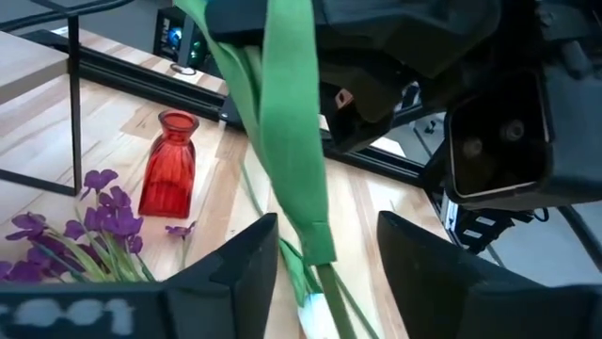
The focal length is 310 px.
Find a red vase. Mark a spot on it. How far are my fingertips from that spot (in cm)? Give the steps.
Where the fingertips would meet: at (331, 225), depth ≈ 11.0 cm
Red vase: at (169, 165), depth ≈ 30.5 cm
Forward = object depth − fingertip depth = 30.5 − 11.0 = 19.5 cm
Right of the fingertips ≈ -14.4 cm
Down from the fingertips ≈ -2.6 cm
Distance = √(forward² + right² + down²) = √(19.5² + (-14.4)² + (-2.6)²) = 24.4 cm
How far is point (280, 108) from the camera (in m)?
0.08
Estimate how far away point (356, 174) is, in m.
0.57
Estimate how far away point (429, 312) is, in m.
0.07
